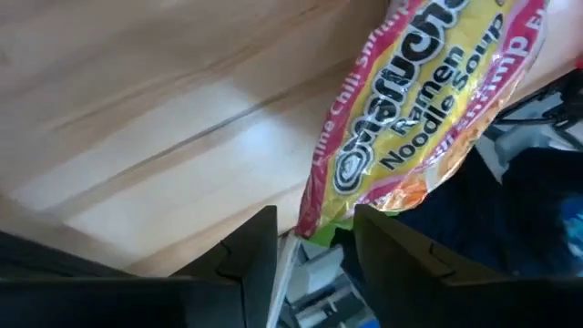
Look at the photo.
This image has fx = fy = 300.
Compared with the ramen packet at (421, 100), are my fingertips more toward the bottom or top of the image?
bottom

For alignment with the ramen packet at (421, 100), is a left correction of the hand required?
no

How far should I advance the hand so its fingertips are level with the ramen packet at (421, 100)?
about 1.8 centimeters

